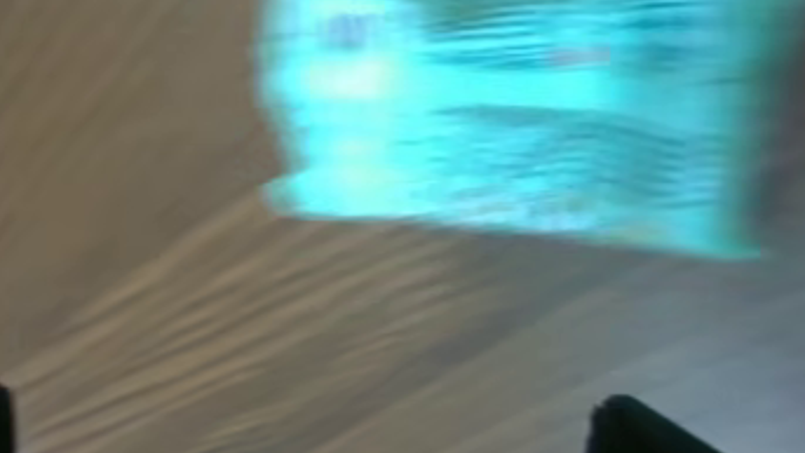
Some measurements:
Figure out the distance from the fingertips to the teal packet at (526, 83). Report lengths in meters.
0.139 m
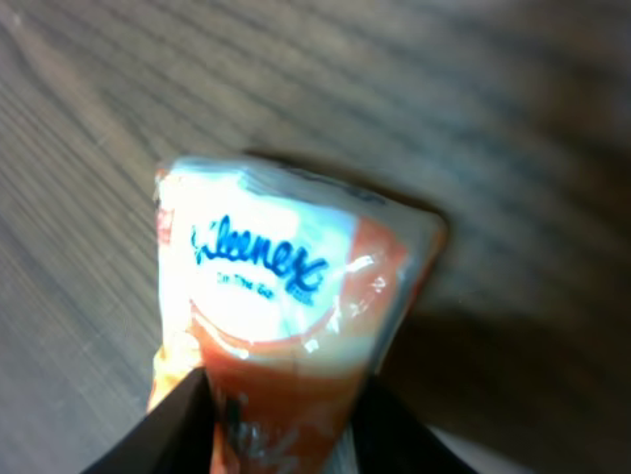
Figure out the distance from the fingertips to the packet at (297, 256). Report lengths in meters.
0.037 m
